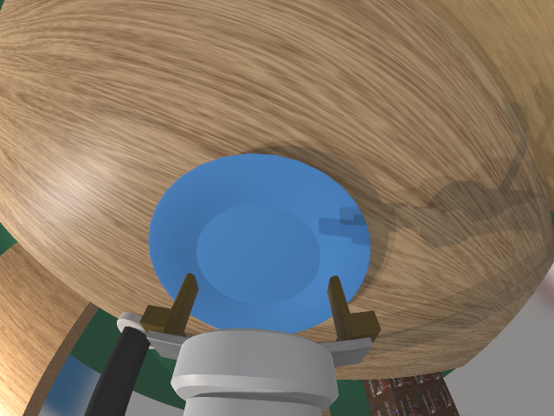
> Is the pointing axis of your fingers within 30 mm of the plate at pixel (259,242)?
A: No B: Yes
B
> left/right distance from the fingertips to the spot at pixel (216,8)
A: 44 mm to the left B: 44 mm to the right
A
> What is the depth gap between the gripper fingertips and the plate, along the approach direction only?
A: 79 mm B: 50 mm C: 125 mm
A
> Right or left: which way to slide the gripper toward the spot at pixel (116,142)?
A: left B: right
A
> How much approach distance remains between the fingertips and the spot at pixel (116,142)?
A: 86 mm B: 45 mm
A
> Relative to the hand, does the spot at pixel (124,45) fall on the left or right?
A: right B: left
B
